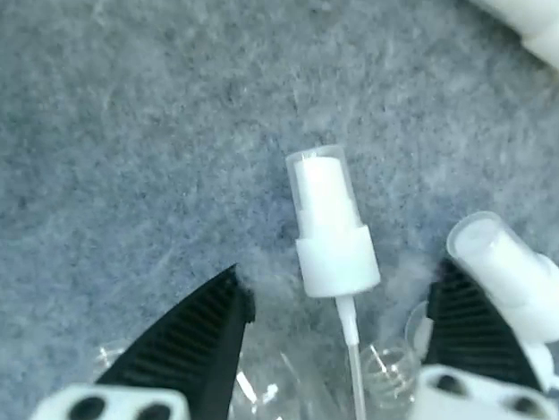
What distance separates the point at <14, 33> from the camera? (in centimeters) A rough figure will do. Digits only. 12
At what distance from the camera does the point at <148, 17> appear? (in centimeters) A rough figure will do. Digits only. 12
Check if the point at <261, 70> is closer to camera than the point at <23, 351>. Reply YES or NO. YES
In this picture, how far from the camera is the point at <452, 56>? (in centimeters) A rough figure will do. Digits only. 12
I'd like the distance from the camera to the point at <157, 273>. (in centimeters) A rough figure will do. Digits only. 14
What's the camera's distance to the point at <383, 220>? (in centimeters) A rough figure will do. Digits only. 13
